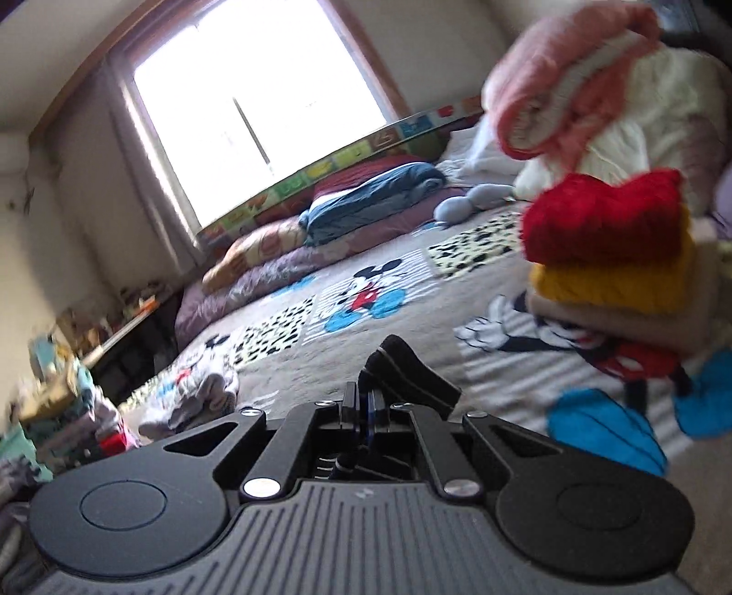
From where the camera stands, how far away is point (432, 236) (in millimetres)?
941

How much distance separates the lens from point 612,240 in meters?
0.242

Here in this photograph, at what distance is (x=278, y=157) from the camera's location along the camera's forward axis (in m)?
1.654

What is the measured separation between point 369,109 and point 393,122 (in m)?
0.203

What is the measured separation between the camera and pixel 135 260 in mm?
1774

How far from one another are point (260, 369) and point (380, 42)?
63.45 inches

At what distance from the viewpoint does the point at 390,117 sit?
152.2 centimetres

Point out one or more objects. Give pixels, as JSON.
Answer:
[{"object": "striped garment", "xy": [406, 371]}]

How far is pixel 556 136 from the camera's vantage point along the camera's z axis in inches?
23.85

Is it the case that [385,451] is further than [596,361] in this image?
No

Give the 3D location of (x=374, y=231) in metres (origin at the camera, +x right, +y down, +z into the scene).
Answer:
(0.038, -0.274, 1.190)

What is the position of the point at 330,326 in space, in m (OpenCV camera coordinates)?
(-0.067, 0.036, 0.693)

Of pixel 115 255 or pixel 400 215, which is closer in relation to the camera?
pixel 400 215

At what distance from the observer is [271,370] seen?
2.062ft

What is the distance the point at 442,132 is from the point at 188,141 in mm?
1396

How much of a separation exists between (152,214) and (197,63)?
92.6cm

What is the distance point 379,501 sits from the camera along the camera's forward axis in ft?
0.180

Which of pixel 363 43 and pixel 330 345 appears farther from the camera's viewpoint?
pixel 363 43
